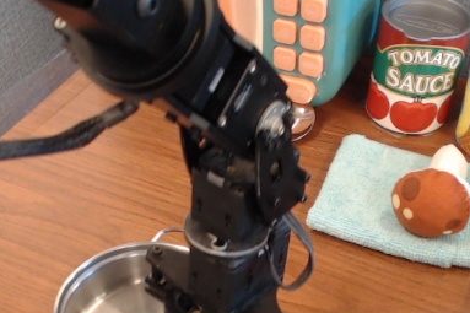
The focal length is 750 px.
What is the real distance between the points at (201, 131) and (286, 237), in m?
0.104
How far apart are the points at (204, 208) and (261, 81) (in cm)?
7.5
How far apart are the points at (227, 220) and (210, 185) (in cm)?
1.7
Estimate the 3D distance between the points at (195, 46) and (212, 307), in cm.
16.5
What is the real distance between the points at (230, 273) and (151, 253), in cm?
6.5
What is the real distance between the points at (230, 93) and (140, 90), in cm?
4.8
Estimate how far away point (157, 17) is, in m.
0.212
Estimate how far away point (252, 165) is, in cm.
32.3
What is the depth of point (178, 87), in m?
0.228
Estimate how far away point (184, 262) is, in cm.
38.8
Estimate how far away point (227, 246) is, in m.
0.333
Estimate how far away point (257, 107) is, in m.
0.280
